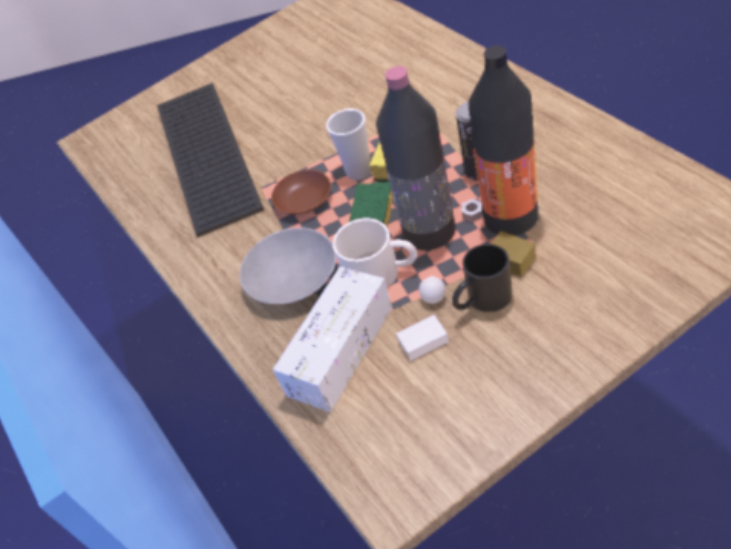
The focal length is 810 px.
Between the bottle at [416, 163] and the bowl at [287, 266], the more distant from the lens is the bowl.
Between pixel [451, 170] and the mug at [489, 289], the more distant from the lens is pixel [451, 170].
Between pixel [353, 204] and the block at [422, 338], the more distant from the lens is pixel [353, 204].
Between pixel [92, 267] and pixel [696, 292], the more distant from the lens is pixel [92, 267].
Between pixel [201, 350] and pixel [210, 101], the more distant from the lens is pixel [201, 350].
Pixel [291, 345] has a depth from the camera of 114 centimetres.
